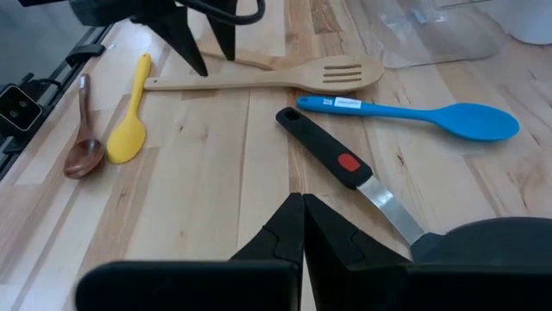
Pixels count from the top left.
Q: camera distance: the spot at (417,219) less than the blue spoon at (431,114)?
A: yes
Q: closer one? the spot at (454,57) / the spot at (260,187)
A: Weighing the spot at (454,57) against the spot at (260,187) for camera distance, the nearer is the spot at (260,187).
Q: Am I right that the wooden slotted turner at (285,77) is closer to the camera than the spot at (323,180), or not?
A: no
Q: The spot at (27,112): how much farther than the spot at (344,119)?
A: Taking the spot at (344,119) as the reference, the spot at (27,112) is farther away by 4.9 centimetres.
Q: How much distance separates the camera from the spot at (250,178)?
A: The photo places the spot at (250,178) at a depth of 26.4 centimetres.
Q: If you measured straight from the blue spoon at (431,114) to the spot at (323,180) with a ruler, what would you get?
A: The estimated distance from the spot at (323,180) to the blue spoon at (431,114) is 12.2 centimetres.
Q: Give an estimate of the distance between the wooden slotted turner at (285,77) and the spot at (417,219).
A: The Euclidean distance from the wooden slotted turner at (285,77) to the spot at (417,219) measures 20.8 centimetres.
